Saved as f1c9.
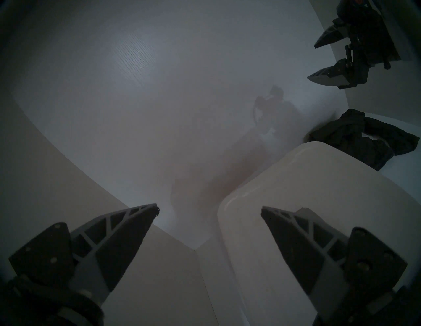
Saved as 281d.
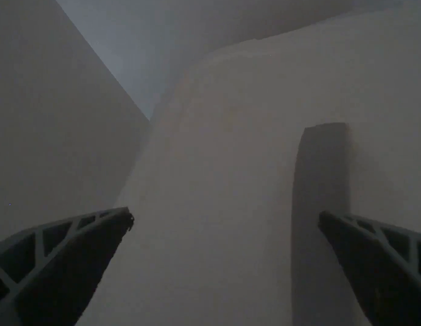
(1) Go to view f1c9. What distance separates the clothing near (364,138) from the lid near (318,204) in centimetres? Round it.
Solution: 42
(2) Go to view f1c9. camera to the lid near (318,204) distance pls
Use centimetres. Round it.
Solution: 26
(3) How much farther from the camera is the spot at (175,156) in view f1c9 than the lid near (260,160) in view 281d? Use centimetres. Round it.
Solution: 29
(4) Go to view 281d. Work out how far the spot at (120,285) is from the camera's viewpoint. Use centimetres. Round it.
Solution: 18
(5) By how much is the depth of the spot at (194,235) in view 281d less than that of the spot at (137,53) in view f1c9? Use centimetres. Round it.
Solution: 18
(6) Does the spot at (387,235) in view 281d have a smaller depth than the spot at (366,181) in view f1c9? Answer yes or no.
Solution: yes
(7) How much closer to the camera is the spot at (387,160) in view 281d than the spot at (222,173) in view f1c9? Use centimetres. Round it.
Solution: 41
